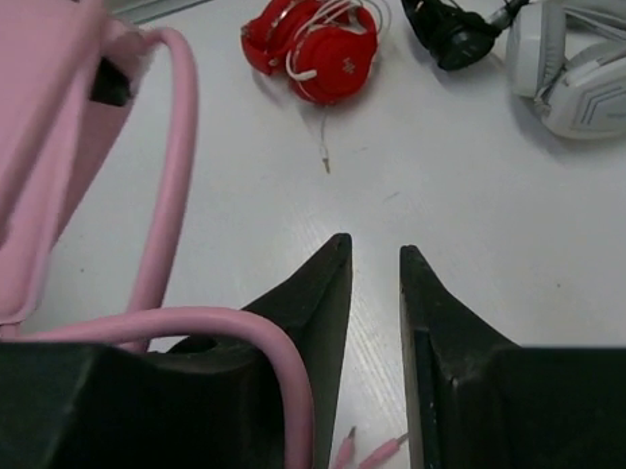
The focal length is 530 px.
(1) Gust hitting the white-grey headphones at (590, 96) on its outward-facing side: would it move right or left in the photo?
Solution: Left.
(2) To shift a digital zoom from framing the white-grey headphones at (590, 96) to framing the black headphones at (458, 37), which horizontal direction must the view pan in the image, right or left?
Solution: Left.
